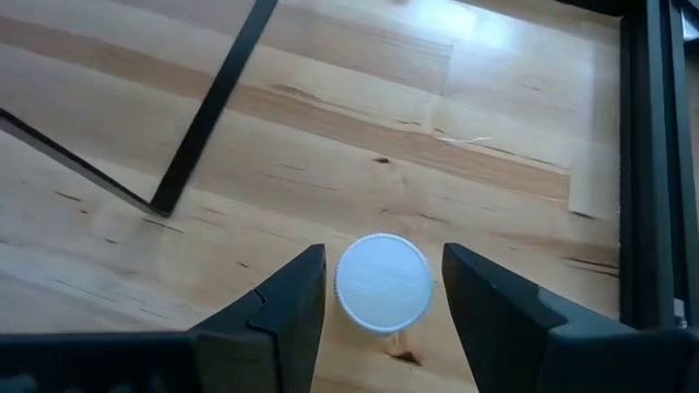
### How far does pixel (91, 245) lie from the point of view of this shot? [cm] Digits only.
15.1

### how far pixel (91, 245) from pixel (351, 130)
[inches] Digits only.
5.1

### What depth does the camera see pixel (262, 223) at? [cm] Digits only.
16.3

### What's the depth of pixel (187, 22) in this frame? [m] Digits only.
0.196

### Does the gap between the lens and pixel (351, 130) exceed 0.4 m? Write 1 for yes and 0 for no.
0

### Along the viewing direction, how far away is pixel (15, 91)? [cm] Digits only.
17.0

